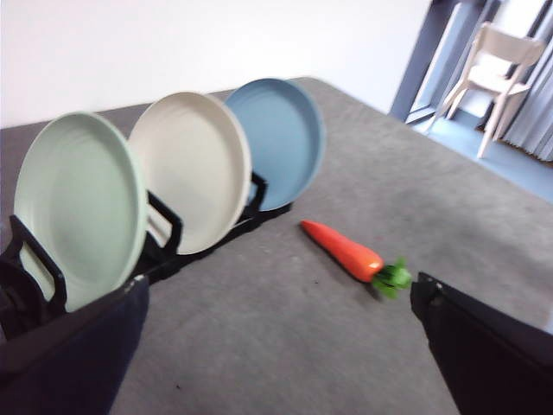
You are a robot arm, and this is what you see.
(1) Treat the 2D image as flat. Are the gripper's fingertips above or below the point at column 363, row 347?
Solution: above
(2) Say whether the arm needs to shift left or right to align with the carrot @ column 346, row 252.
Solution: right
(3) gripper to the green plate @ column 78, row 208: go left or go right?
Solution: left
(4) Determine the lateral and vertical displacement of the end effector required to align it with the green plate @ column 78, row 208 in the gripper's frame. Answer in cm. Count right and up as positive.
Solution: (-22.1, -7.8)
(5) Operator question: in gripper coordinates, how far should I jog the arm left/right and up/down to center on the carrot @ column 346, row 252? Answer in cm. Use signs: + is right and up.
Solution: (9.0, -17.8)
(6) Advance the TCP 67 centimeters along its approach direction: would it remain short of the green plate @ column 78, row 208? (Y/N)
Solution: N
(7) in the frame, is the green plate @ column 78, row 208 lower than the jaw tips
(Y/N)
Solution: N
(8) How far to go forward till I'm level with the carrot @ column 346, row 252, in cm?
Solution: 37.8
